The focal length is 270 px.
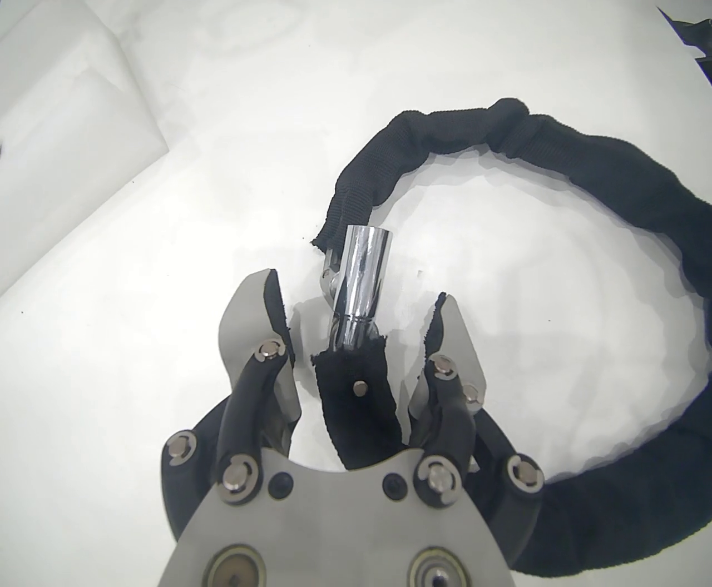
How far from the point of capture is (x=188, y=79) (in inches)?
6.94

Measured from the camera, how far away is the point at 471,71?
141mm

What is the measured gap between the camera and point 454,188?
0.445 ft

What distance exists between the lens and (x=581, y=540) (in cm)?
8.9

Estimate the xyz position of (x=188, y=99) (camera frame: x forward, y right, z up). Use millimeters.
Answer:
(174, -104, 136)

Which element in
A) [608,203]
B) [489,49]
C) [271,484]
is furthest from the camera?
[489,49]

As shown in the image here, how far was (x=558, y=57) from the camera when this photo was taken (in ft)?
0.437

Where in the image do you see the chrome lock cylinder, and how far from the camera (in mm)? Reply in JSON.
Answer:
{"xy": [360, 273], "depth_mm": 105}

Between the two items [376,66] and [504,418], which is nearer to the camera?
[504,418]

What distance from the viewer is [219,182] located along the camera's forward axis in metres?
0.160

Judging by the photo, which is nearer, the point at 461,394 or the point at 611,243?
the point at 461,394

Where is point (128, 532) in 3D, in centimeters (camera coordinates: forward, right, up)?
(14.4, -12.7, -14.0)

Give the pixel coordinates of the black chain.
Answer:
(611, 167)

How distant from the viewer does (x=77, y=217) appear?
0.172 m

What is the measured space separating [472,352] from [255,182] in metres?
0.145

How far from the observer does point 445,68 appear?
0.144 m

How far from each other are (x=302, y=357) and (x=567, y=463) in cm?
13.2

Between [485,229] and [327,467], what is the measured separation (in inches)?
5.54

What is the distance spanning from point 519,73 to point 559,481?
0.207 meters
